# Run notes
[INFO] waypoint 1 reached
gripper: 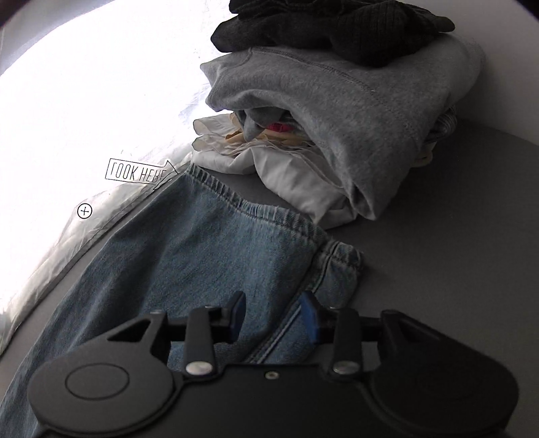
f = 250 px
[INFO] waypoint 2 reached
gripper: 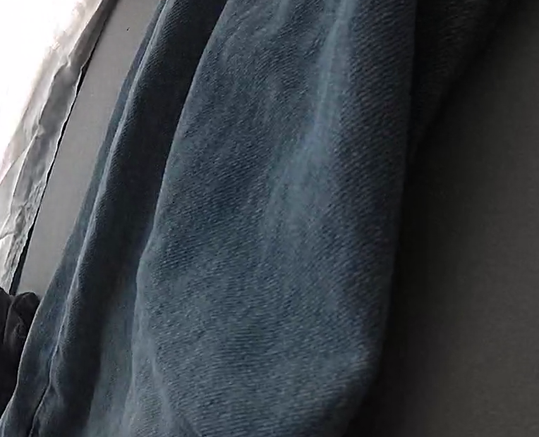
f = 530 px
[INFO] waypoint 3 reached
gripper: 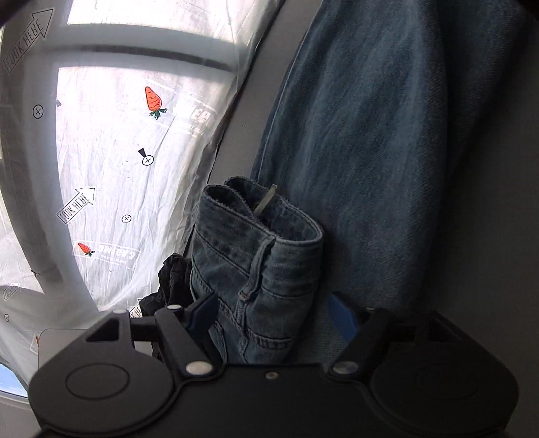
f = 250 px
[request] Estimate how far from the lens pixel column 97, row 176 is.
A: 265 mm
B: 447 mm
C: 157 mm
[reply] B: 447 mm
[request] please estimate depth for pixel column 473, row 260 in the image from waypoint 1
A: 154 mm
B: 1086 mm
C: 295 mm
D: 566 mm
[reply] A: 154 mm
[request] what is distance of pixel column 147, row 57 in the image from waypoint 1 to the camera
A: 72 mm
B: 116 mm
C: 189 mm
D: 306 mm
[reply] D: 306 mm
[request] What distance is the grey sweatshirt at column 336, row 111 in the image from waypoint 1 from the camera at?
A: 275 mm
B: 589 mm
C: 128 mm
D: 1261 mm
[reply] C: 128 mm
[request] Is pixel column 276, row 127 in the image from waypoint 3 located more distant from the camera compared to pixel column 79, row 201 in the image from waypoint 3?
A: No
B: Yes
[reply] A: No
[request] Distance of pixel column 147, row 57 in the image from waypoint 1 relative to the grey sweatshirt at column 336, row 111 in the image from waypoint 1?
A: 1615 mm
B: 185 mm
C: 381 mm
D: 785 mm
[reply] C: 381 mm
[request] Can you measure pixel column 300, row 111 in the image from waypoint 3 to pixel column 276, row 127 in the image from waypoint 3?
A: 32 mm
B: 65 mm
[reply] A: 32 mm
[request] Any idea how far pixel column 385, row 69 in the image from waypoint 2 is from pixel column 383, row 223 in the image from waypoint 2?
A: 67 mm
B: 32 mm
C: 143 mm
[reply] B: 32 mm
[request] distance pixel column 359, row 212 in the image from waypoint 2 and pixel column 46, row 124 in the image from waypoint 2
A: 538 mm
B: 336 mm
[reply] A: 538 mm
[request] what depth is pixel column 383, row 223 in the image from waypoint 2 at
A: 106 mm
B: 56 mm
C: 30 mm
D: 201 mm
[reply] A: 106 mm
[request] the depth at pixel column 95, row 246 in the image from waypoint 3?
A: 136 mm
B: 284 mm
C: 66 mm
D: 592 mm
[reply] D: 592 mm
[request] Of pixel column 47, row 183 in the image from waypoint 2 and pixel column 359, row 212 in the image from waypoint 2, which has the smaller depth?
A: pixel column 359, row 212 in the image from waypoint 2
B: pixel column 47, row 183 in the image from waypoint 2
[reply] A: pixel column 359, row 212 in the image from waypoint 2
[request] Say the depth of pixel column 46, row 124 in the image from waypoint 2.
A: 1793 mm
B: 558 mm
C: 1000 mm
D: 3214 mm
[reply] B: 558 mm
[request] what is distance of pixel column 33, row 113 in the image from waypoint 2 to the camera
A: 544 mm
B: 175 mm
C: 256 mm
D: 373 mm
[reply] A: 544 mm
